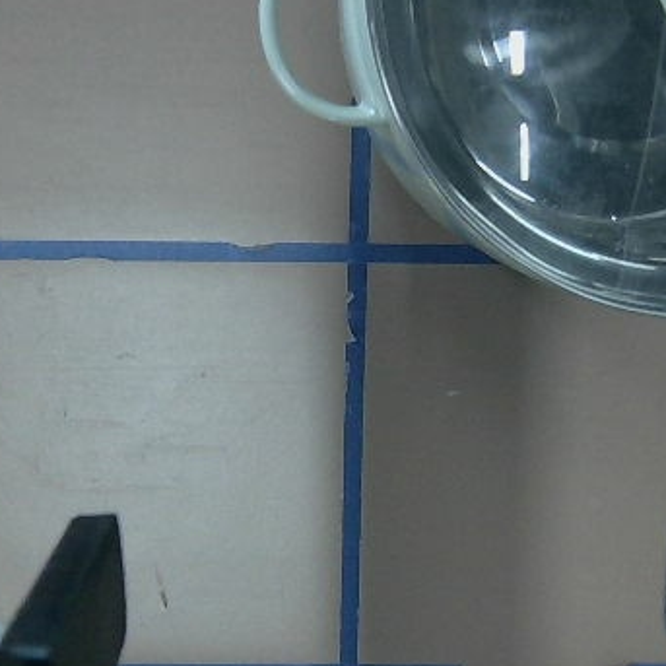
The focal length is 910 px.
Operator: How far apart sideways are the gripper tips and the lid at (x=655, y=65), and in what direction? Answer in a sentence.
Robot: In the left-right direction, the lid at (x=655, y=65) is displaced from the claw by 122 mm to the right.
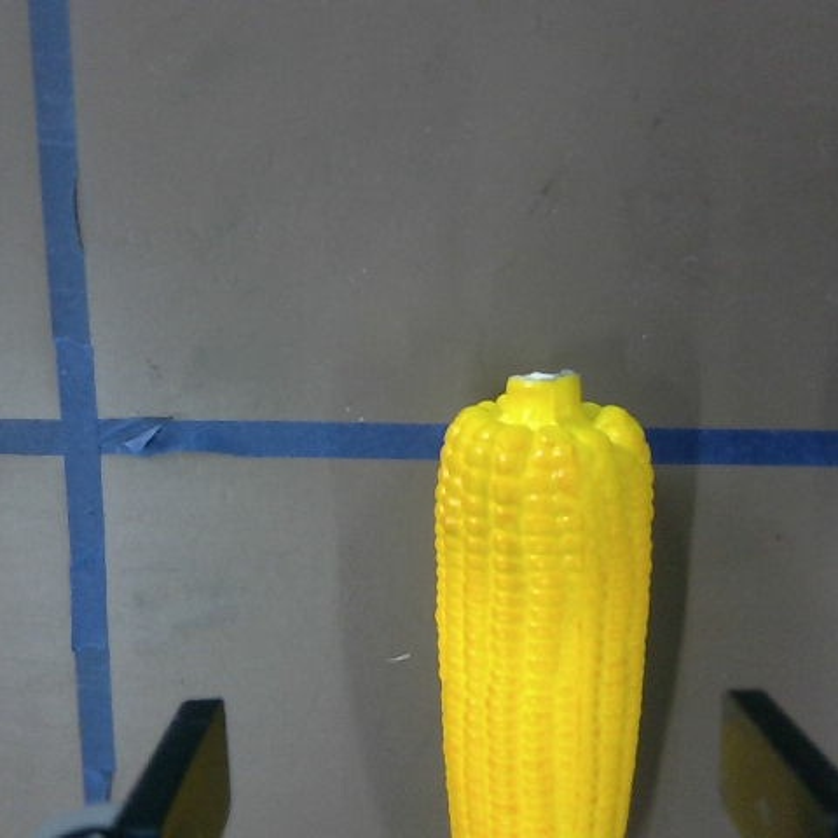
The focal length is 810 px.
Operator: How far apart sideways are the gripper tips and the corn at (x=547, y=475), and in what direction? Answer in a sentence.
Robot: In the left-right direction, the corn at (x=547, y=475) is displaced from the claw by 18 mm to the right.
